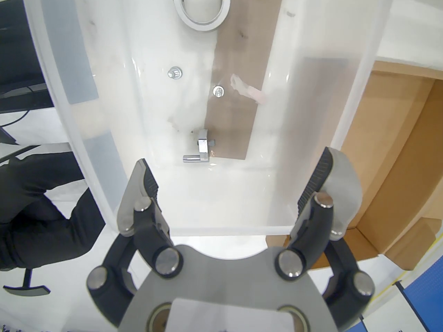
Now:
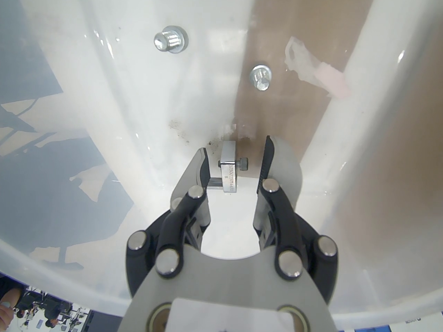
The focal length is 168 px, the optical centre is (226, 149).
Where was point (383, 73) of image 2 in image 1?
[281, 90]
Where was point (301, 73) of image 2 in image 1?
[240, 91]
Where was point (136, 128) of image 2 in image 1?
[146, 121]
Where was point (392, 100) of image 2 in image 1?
[289, 104]
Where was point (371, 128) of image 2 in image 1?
[283, 121]
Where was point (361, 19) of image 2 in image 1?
[264, 65]
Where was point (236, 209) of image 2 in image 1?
[211, 187]
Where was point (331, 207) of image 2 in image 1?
[273, 179]
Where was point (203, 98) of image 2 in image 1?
[189, 103]
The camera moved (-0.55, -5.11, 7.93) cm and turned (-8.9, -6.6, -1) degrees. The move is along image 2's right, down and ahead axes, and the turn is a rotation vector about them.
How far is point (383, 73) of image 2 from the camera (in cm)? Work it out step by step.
Same point in image 1: (281, 90)
Lens distortion: too large to triangulate
Depth ≈ 9.5 cm
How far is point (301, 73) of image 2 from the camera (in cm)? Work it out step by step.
Same point in image 1: (240, 91)
Lens distortion: small
With the camera's turn undone = (240, 91) rotated by (8.9, 6.6, 1) degrees = (263, 59)
Parallax in x = 263 - 301 = -38 px
Pixels from centre = 263 - 226 = 37 px
Depth = (focal length * move right - pixels from centre * move ahead) / parallax = (168 * (-0.55) - 37 * 7.93) / (-38) = (-92.4 - 293.41) / (-38) = -385.81 / (-38) = 10.2 cm
